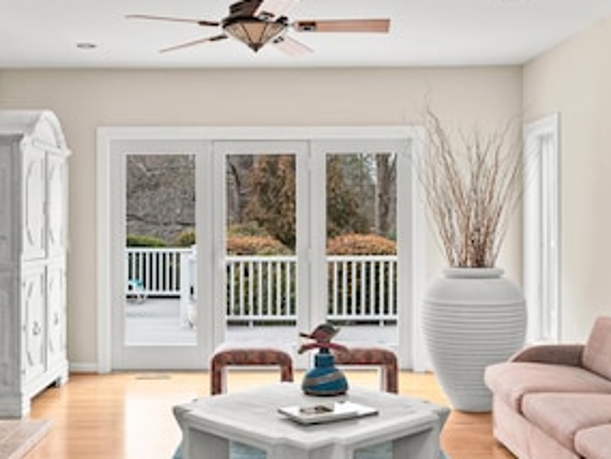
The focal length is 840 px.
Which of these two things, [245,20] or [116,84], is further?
[116,84]

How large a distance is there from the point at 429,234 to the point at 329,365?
3.27m

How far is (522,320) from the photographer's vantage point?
220 inches

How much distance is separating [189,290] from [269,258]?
0.72 m

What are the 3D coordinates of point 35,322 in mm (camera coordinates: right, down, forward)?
(-1872, 646, 5697)

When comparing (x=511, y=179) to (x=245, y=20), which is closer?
(x=245, y=20)

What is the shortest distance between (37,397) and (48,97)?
250cm

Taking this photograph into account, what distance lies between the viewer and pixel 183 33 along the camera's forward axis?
5705 millimetres

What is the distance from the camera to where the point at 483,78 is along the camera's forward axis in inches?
276

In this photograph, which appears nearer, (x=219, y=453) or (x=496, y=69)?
(x=219, y=453)

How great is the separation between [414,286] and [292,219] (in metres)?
1.16

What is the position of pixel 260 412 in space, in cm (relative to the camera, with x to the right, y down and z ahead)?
(-20, 82, 368)

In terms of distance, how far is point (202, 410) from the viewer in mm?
3662

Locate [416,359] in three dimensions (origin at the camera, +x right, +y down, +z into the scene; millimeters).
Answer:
(930, 1095, 7056)

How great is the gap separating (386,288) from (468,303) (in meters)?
1.64

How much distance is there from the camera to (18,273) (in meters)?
5.32

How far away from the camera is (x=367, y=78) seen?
6.99 meters

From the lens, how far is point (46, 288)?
5.97 m

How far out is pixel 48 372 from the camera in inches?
236

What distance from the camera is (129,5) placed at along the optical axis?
16.3 ft

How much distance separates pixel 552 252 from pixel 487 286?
125 cm
